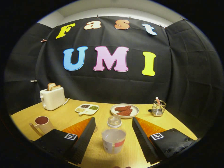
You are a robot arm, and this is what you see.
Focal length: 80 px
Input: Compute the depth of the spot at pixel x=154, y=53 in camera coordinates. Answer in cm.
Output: 71.6
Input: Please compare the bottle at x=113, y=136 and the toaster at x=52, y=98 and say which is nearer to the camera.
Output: bottle
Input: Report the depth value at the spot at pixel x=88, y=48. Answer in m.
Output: 0.718
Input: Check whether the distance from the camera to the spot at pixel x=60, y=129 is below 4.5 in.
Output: nope
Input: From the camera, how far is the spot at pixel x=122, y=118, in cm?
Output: 40.7
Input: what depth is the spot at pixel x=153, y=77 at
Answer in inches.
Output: 29.2
